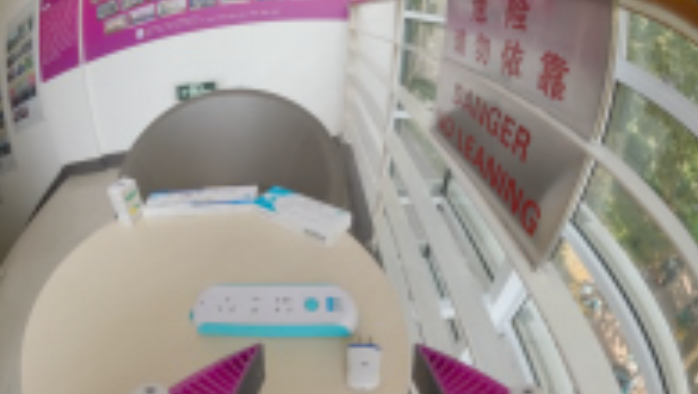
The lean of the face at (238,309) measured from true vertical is 89°.
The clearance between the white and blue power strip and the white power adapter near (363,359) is 1.5 centimeters.
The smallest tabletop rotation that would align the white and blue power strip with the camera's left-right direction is 5°.
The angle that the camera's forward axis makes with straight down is 57°.
